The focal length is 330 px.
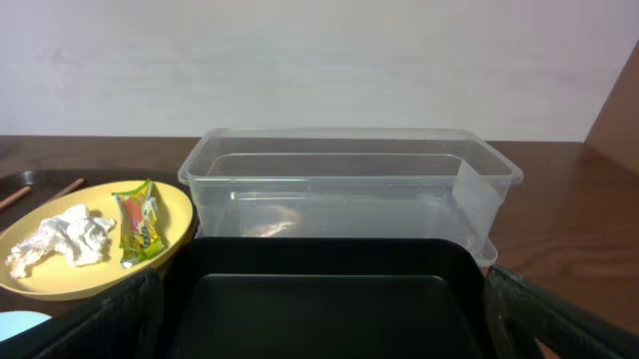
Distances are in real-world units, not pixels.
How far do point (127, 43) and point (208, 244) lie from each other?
42.2 centimetres

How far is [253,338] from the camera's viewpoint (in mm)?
259

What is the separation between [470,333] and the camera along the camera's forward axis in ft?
0.87

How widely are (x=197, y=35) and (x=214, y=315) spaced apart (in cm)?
44.4

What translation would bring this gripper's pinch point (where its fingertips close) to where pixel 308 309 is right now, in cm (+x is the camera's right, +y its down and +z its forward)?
(-0.7, 8.1, 18.9)

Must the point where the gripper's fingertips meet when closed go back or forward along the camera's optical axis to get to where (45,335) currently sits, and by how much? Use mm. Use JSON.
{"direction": "back", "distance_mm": 34}

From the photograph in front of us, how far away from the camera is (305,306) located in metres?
0.28

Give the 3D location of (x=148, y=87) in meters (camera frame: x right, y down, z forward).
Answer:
(-0.296, -0.160, 0.565)

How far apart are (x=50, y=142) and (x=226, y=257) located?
19.78 inches

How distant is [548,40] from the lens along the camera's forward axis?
538mm

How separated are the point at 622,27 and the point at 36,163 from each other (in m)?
0.98

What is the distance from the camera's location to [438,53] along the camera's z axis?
1.791ft

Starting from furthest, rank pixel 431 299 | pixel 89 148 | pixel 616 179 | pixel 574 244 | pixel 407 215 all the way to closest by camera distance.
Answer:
pixel 89 148 > pixel 616 179 > pixel 574 244 > pixel 407 215 > pixel 431 299

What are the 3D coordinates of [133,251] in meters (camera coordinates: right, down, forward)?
(-0.187, 0.075, 0.328)

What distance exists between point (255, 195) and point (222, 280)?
8.8 centimetres

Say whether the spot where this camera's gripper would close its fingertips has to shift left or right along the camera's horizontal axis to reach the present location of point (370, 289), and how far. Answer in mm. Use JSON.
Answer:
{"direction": "right", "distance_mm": 51}

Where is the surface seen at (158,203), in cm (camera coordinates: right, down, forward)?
(-18.9, 3.1, 38.5)

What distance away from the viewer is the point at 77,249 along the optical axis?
1.072ft

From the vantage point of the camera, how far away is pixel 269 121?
600 millimetres

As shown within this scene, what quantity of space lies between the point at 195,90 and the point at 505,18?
1.751 feet

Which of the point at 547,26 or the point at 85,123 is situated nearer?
the point at 547,26

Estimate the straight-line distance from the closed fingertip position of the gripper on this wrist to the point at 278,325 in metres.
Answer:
0.20

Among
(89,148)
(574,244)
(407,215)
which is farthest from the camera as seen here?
(89,148)

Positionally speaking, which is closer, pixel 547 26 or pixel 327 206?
pixel 327 206

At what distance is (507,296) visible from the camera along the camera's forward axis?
7.9 cm

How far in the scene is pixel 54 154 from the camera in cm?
53.9
